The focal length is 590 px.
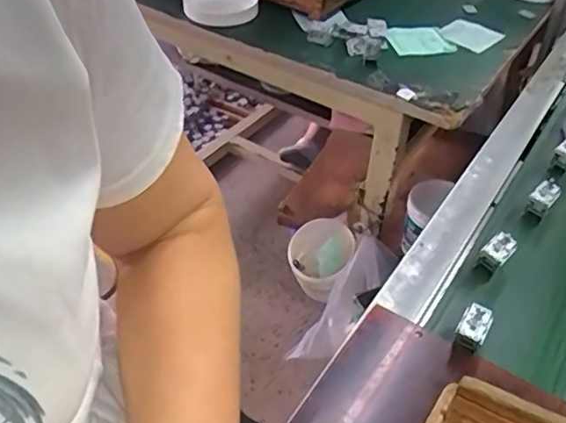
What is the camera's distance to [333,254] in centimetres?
104.8

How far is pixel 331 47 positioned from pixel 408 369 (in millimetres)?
528

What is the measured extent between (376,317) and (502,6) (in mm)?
696

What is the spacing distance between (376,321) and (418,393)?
81 millimetres

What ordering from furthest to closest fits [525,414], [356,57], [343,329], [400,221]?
[400,221] → [343,329] → [356,57] → [525,414]

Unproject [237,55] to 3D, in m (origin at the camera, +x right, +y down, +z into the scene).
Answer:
(-0.068, -0.236, 0.890)

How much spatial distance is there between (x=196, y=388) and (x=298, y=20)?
0.728m

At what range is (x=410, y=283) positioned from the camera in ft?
1.953

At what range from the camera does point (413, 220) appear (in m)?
1.084

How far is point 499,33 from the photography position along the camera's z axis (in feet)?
2.891

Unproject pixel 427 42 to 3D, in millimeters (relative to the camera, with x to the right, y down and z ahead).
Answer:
(224, -262, 900)

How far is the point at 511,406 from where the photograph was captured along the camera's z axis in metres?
0.436

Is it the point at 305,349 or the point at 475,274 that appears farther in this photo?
the point at 305,349

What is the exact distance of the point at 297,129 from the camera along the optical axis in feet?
6.571

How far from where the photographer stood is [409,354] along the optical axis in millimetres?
531

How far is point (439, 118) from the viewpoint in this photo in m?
0.765

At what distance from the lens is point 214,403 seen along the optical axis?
0.308 metres

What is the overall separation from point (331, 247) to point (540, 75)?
0.445m

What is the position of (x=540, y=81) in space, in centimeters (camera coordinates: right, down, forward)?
(39.6, -20.1, 88.7)

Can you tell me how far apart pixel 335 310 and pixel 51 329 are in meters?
0.815

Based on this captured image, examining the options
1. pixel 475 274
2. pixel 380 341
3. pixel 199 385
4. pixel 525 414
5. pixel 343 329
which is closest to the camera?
pixel 199 385

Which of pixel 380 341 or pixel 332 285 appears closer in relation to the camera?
pixel 380 341

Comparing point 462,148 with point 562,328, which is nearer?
point 562,328
